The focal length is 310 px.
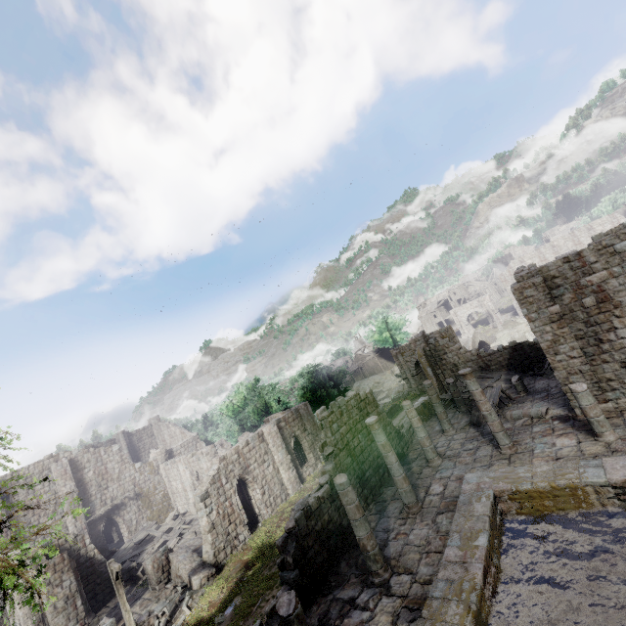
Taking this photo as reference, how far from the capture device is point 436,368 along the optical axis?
27.1 m

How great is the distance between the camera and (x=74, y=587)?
59.2 feet

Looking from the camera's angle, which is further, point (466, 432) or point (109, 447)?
point (109, 447)

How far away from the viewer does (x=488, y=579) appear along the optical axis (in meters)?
8.77

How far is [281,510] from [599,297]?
23.6m

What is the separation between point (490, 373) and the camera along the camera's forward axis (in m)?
24.5

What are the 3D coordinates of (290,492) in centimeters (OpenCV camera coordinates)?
(-181, 1473, 2569)

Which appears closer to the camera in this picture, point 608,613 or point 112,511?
point 608,613

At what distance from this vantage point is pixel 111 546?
36969 millimetres

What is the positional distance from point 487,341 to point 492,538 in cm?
4809

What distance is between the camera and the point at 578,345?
1380 centimetres

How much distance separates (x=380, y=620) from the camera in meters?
8.81

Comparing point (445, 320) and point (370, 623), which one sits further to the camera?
point (445, 320)

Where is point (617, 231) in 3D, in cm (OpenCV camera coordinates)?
(1918, -514, 1970)

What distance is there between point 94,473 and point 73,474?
1816 millimetres

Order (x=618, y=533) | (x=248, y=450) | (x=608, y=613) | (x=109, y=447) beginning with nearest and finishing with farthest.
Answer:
(x=608, y=613) → (x=618, y=533) → (x=248, y=450) → (x=109, y=447)

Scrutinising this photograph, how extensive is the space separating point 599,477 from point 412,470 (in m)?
8.14

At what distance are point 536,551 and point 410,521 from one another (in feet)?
14.7

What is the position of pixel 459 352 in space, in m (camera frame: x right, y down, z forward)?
(12.25, 3.32, 26.22)

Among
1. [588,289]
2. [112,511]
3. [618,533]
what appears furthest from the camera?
[112,511]

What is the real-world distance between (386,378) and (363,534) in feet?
212

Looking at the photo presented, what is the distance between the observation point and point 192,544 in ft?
85.0

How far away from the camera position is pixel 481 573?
8.54m
